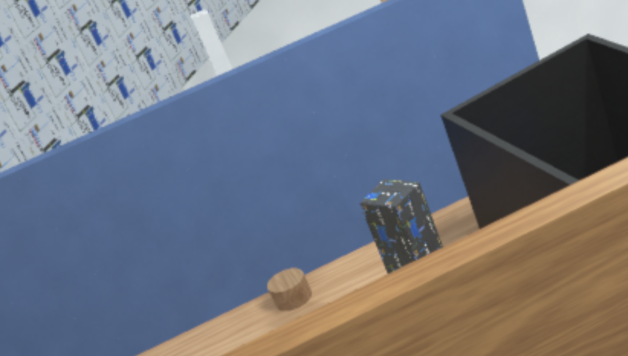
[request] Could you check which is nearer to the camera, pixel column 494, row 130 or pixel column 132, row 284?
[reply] Pixel column 494, row 130
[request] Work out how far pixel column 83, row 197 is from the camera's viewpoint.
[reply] Roughly 1.56 m
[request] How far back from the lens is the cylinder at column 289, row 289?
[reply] Roughly 1.30 m
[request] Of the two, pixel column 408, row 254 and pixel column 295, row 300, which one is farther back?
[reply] Pixel column 295, row 300
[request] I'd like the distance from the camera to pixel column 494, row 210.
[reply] Roughly 1.21 m
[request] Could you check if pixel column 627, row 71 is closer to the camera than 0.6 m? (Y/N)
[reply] N
